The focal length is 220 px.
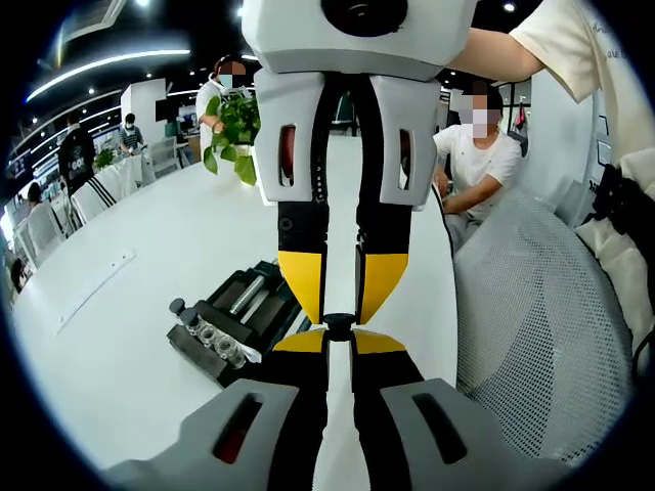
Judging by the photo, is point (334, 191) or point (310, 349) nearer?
point (310, 349)

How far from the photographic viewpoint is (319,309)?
4.51 inches

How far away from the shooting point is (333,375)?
0.185m

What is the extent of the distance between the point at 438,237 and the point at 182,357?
1.548 feet

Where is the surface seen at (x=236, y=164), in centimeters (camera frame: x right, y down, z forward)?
(-27.3, -20.1, 53.6)

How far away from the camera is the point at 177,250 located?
0.347 m

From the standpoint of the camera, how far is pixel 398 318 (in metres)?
0.246

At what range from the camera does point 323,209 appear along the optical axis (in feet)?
0.319

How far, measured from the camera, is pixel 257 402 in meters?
0.052

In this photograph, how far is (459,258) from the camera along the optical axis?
333 millimetres

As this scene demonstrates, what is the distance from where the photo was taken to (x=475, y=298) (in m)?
0.246

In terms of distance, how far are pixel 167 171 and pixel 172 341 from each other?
3.143 m

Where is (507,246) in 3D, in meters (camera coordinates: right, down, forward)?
(0.232, 0.013, 0.225)

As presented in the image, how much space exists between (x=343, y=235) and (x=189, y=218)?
0.388 meters

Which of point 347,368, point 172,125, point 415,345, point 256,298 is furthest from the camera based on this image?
point 172,125

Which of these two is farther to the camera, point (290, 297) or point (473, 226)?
point (473, 226)

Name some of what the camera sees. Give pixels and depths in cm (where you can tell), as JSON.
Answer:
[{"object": "grey mesh chair", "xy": [542, 338]}, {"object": "stopper", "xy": [337, 327], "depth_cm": 11.6}, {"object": "vise", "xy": [247, 307], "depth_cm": 22.2}]

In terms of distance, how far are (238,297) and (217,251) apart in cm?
16.2
